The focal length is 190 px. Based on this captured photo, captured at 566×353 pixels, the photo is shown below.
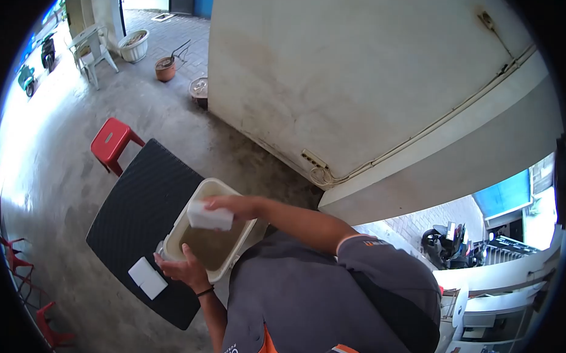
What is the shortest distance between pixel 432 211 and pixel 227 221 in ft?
13.370

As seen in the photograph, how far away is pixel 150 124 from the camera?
1477 mm

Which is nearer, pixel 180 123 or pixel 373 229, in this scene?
pixel 180 123

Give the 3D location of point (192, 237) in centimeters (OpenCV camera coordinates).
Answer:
(-33.3, 22.2, 60.7)

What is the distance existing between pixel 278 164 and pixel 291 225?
132.7 cm

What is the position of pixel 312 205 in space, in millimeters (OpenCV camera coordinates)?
(262, 258, 1640)

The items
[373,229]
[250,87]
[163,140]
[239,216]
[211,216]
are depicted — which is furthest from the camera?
[373,229]

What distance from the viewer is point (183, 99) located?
1.647 m

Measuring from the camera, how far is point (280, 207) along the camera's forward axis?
40.3 cm

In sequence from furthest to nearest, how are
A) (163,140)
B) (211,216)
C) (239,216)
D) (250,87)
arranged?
(163,140) → (250,87) → (239,216) → (211,216)

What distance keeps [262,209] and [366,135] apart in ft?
2.809

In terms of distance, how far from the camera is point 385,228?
6.740 feet

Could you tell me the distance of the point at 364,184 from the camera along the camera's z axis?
1083 mm

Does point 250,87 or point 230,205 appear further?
point 250,87

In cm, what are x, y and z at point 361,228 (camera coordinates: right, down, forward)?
(80.3, 52.9, 174.7)

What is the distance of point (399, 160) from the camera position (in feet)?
2.782

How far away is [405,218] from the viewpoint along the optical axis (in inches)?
96.25

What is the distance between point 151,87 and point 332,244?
94.16 inches

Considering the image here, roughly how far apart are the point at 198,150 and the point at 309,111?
39.46 inches

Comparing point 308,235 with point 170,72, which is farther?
point 170,72

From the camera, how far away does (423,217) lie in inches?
106.10

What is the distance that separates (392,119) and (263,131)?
990 mm

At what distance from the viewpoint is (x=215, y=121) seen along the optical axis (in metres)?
1.693
